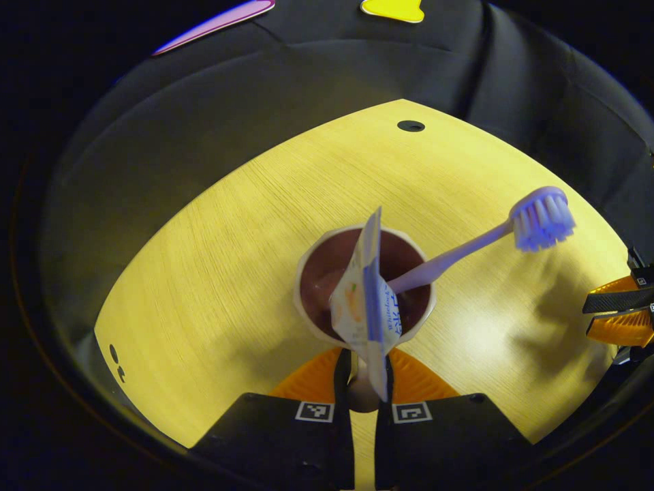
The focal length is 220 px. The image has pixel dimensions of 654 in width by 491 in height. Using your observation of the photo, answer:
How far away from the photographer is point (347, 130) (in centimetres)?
35.9

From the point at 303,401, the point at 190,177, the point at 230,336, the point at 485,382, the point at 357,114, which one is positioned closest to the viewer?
the point at 303,401

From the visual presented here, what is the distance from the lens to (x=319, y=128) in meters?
0.375

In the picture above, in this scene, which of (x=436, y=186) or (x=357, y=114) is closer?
(x=436, y=186)

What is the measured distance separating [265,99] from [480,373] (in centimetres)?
48.6

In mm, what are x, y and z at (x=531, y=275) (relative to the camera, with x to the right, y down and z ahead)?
(250, 42, 179)

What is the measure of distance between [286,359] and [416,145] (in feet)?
1.304

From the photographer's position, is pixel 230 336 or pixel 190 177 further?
pixel 190 177

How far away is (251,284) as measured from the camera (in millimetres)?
244

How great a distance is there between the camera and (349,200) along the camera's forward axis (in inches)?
10.84

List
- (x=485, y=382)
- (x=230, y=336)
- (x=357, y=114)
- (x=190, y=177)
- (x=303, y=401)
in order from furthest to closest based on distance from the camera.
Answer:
(x=357, y=114)
(x=190, y=177)
(x=230, y=336)
(x=485, y=382)
(x=303, y=401)

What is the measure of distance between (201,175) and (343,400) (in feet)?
1.218

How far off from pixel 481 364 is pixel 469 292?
0.095 meters

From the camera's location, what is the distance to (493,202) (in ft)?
0.778

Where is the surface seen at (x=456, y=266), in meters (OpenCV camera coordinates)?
(0.143, 0.026, 0.210)

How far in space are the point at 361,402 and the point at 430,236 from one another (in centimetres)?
21.0

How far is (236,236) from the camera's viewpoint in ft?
0.919

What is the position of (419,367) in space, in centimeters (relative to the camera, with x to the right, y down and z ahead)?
(4.8, 7.7, 9.5)

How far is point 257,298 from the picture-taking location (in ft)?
0.768

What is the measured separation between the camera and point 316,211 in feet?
0.905

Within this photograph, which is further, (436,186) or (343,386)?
(436,186)

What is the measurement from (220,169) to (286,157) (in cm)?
11.6

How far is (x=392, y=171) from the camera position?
290 mm
